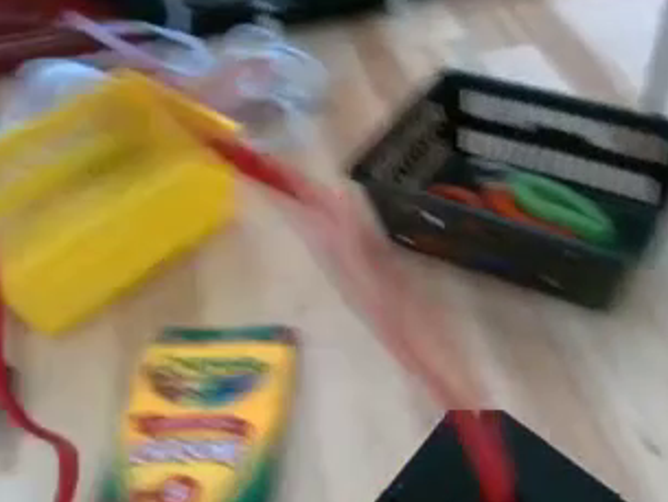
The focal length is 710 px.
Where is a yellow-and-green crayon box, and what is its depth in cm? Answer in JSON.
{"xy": [187, 487], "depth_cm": 29.5}
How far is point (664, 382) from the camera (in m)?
0.329
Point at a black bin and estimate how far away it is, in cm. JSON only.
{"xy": [612, 150], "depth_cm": 39.6}
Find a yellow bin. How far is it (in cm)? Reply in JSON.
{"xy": [99, 185], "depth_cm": 45.1}
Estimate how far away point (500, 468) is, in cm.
8.4
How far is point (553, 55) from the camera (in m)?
0.535
